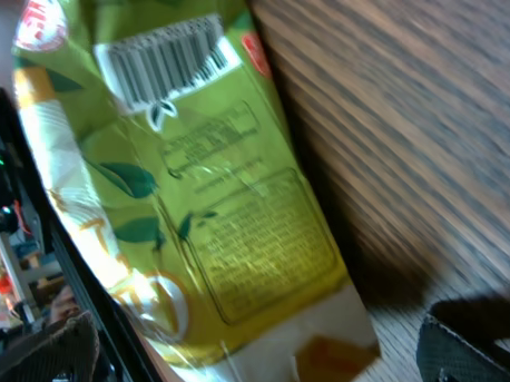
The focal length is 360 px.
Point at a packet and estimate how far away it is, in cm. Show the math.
Pixel: (204, 191)
Edges: (73, 241), (294, 155)
Size in pixels = √((294 - 73)² + (241 - 155)²) = 237 px
True size ≈ 6.0 cm
Depth = focal length · true size / size in pixels = 360 · 6.0 / 237 = 9.1 cm
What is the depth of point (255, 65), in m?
0.100
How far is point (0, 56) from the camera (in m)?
0.423
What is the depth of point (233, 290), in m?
0.088
